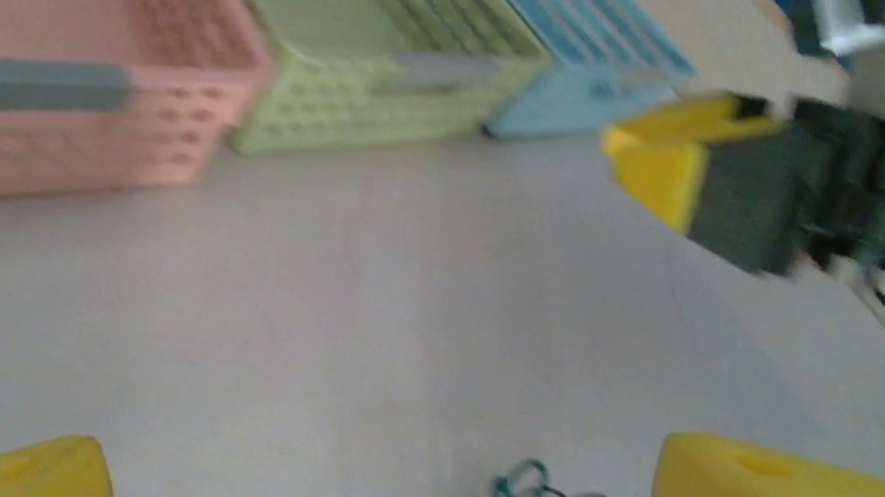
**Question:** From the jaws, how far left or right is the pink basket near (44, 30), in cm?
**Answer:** 17.3 centimetres left

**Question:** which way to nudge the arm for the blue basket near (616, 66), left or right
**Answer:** right

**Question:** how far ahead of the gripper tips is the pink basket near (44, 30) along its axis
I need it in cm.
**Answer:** 27.7 centimetres

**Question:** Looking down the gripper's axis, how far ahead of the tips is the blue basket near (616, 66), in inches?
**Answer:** 15.5 inches

